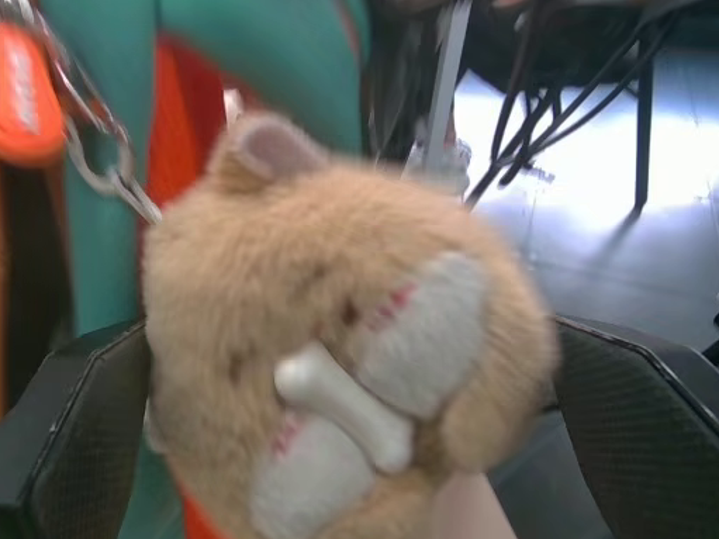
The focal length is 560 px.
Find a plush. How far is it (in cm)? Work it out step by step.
Position in the image: (342, 407)
Edges: (160, 223), (470, 472)
Size in pixels = sqrt((470 - 160)**2 + (472 - 223)**2) = 398 px
Actual size ~ 6.3 cm
Distance = focal length * actual size / size in pixels = 560 * 6.3 / 398 = 8.9 cm
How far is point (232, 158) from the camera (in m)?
0.08
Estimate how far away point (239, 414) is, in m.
0.09
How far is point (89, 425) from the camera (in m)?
0.07
